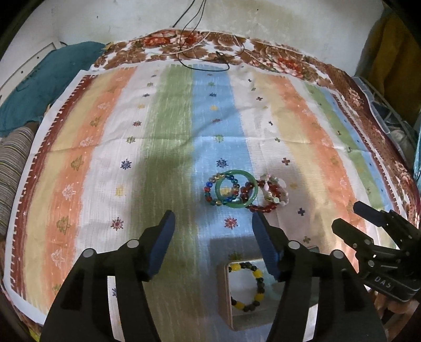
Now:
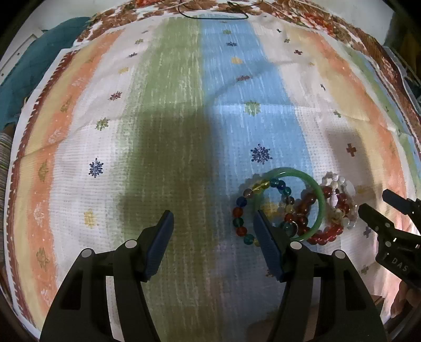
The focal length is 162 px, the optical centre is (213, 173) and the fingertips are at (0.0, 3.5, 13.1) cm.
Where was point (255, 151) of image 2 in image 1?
[218, 161]
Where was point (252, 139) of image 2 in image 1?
[217, 155]
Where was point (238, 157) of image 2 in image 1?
[209, 164]
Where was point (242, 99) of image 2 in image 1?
[214, 133]
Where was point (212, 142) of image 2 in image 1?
[195, 156]
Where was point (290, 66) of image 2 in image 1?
[248, 110]
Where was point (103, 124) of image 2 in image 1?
[131, 140]
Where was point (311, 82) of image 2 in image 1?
[261, 121]
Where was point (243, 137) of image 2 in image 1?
[212, 154]
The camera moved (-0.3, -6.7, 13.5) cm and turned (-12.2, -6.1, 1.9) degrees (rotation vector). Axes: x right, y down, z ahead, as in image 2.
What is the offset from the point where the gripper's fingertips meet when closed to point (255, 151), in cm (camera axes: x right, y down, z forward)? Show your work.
In image 1: (218, 161)
Lens distortion: small
Corrected for the turn = (218, 161) rotated by (12.2, 6.1, -1.9) degrees = (235, 124)
Parallax in y = 124 - 151 = -27 px
Pixels from centre = 124 - 173 = -49 px
Depth = (focal length · move down - pixels from centre · move ahead) / parallax = (162 · (-6.7) - (-49) · 13.5) / (-27) = (-1085.4 - (-661.5)) / (-27) = -423.9 / (-27) = 15.7 cm
Right of the camera = (x - centre x) · depth / focal length = (255 - 213) · 15.7 / 162 = 4.1 cm
Down from the camera = (y - centre y) · depth / focal length = (151 - 173) · 15.7 / 162 = -2.1 cm
Offset = (right, down, depth) - fingertips = (4.1, -2.1, 15.7) - (0.0, 3.5, 13.1) = (4.1, -5.6, 2.6) cm
Would the fingertips close on that exact spot? no
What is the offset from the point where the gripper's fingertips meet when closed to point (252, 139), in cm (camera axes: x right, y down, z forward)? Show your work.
In image 1: (217, 155)
Lens distortion: small
Corrected for the turn = (217, 155) rotated by (12.2, 6.1, -1.9) degrees = (234, 118)
Parallax in y = 118 - 139 = -21 px
Pixels from centre = 118 - 173 = -55 px
Depth = (focal length · move down - pixels from centre · move ahead) / parallax = (162 · (-6.7) - (-55) · 13.5) / (-21) = (-1085.4 - (-742.5)) / (-21) = -342.9 / (-21) = 16.3 cm
Right of the camera ≈ 4.1 cm
Down from the camera ≈ -3.6 cm
Offset = (right, down, depth) - fingertips = (4.1, -3.6, 16.3) - (0.0, 3.5, 13.1) = (4.1, -7.1, 3.2) cm
Would the fingertips close on that exact spot? no
